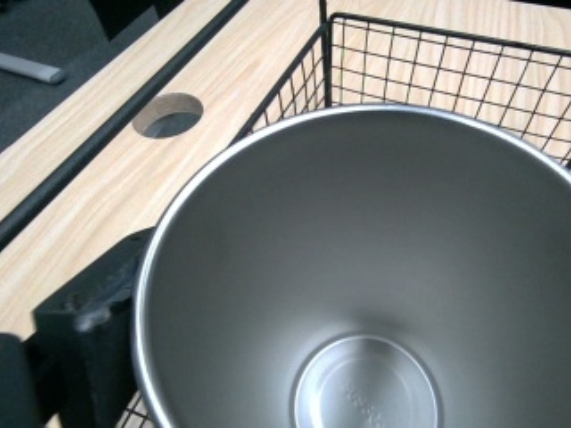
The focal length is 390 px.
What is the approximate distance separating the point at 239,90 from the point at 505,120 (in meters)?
0.193

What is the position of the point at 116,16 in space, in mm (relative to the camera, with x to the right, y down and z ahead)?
(-549, -647, 1319)

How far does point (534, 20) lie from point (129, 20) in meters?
1.367

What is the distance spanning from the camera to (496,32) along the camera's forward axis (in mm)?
316

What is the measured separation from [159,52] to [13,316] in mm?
235

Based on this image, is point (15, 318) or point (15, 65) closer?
point (15, 318)

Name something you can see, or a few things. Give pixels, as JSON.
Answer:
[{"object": "cup", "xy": [389, 268]}]

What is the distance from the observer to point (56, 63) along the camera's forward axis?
1632 mm

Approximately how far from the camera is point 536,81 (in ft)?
0.900

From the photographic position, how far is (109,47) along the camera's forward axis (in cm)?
167.4

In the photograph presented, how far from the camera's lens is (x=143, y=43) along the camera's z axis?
1.157 ft

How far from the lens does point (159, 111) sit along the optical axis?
29.3cm

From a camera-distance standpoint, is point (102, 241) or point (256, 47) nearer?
point (102, 241)

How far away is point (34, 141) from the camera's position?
0.284m

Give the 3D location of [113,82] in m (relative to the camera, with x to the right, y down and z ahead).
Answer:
(-0.135, -0.104, 0.320)

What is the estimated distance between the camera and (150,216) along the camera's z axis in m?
0.233

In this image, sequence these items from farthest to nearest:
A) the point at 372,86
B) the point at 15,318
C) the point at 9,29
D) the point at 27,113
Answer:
the point at 9,29 → the point at 27,113 → the point at 372,86 → the point at 15,318

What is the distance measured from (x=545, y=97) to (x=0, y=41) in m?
2.172
